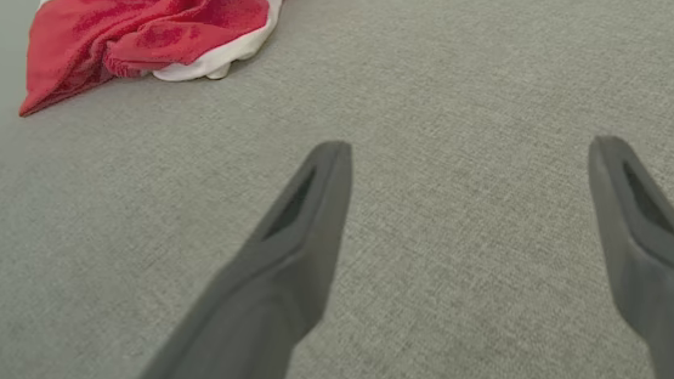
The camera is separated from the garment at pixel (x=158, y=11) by 14.0 inches.
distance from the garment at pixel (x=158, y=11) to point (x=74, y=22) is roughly 2.7 inches
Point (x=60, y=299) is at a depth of 10.0 inches.
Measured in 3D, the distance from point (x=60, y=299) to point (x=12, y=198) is 3.9 inches.
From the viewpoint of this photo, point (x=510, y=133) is 8.7 inches away.
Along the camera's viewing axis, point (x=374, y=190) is 8.8 inches out.
